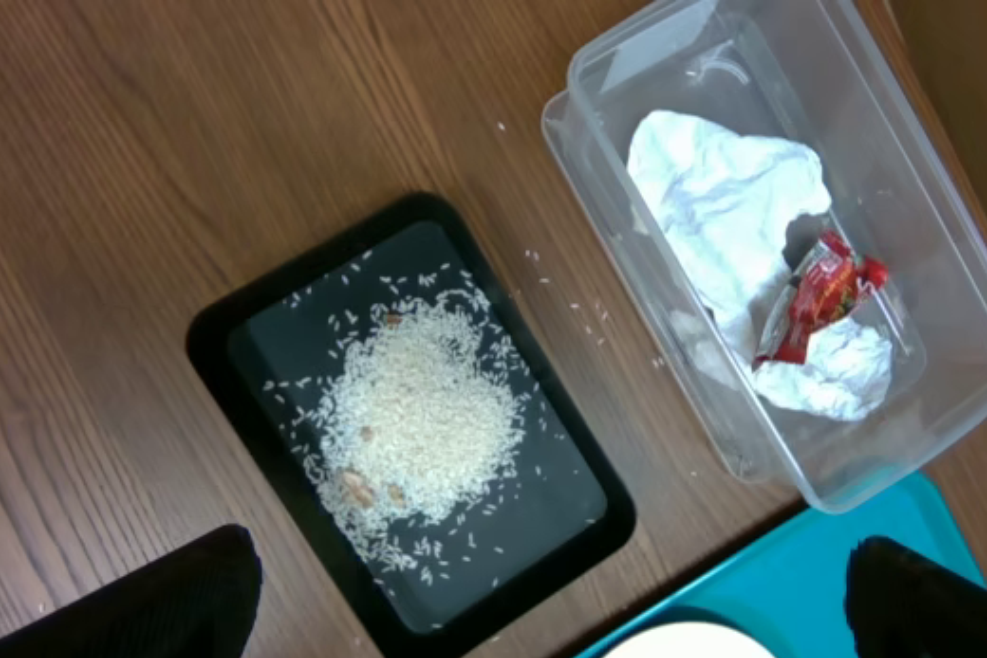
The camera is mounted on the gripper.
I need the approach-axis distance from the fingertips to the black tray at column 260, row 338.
11.7 in

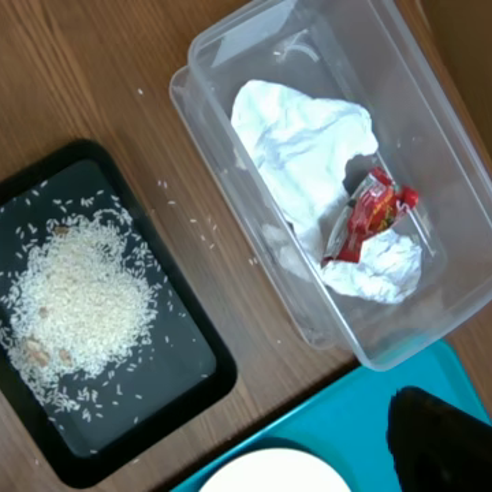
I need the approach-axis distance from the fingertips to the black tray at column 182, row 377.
10.6 in

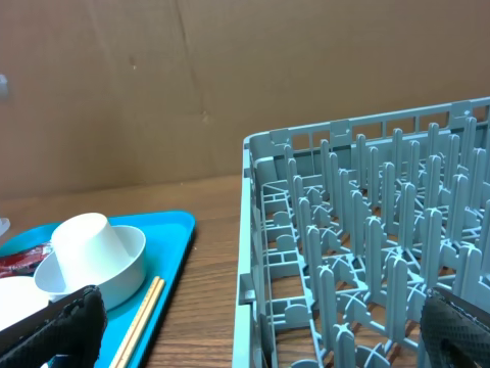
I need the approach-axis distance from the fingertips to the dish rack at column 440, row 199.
11.8 in

